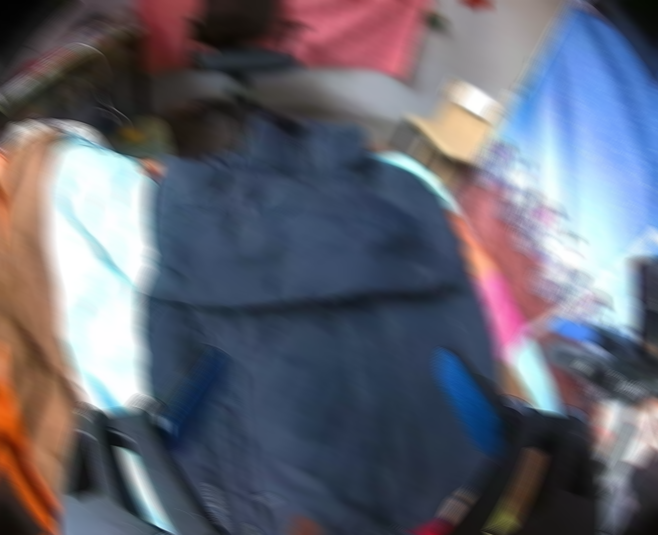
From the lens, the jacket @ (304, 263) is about 24.8 cm away.
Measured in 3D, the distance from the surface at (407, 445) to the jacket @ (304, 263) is 22.4 cm.
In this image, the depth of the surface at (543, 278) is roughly 69.1 cm.
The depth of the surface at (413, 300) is 31.6 cm.
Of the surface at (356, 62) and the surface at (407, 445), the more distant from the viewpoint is the surface at (356, 62).
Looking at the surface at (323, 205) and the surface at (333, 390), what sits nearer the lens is the surface at (333, 390).
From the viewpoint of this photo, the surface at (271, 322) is 25.4 cm away.
